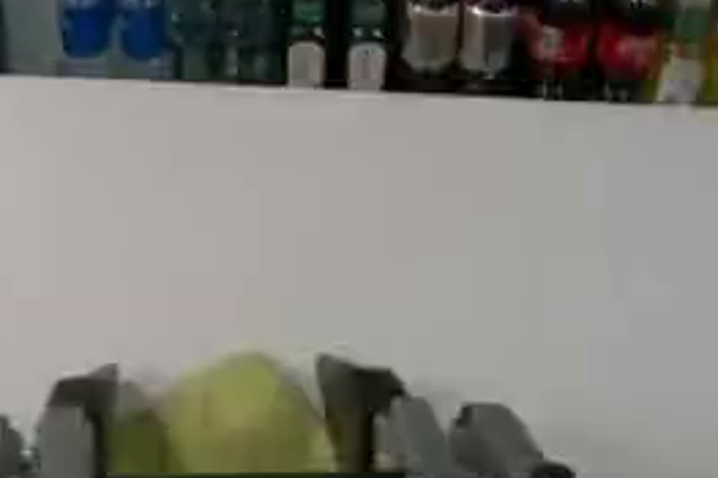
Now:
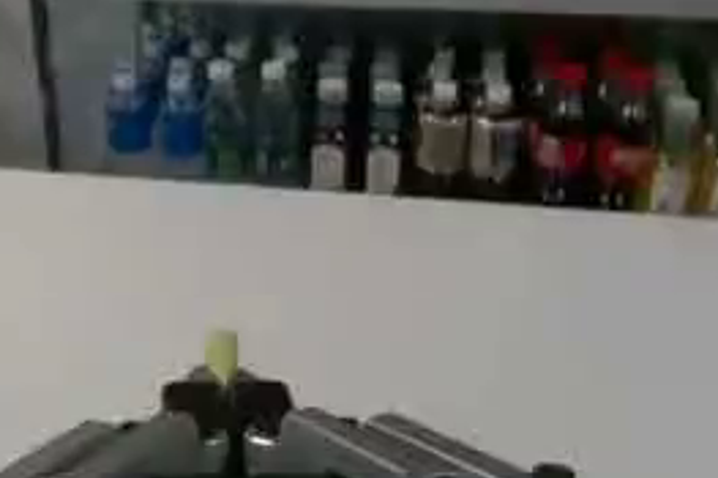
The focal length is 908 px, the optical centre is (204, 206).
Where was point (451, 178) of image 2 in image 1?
[441, 74]
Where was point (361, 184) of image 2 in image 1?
[344, 82]
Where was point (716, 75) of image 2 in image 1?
out of view
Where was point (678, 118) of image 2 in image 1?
[692, 3]
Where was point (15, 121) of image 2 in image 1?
out of view
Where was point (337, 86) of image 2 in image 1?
out of view
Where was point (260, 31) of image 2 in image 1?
out of view
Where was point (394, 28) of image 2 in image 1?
out of view
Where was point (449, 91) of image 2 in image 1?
out of view
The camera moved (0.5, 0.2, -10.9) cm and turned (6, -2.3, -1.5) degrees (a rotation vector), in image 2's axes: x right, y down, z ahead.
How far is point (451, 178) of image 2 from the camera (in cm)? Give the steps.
Same point in image 1: (441, 74)
Lens distortion: small
Corrected for the turn = (441, 74) rotated by (-6, 2.3, 1.5) degrees = (480, 176)
Shift in x = 480 - 451 = 29 px
Pixels from centre = 480 - 204 = 276 px
Depth = (focal length * move right - pixels from centre * move ahead) / shift = (908 * 0.5 - 276 * (-10.9)) / 29 = (454 - (-3008.4)) / 29 = 3462.4 / 29 = 119.4 cm
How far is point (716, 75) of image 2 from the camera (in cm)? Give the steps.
Same point in image 1: out of view, so can't triangulate
Estimated depth ~ 116.3 cm
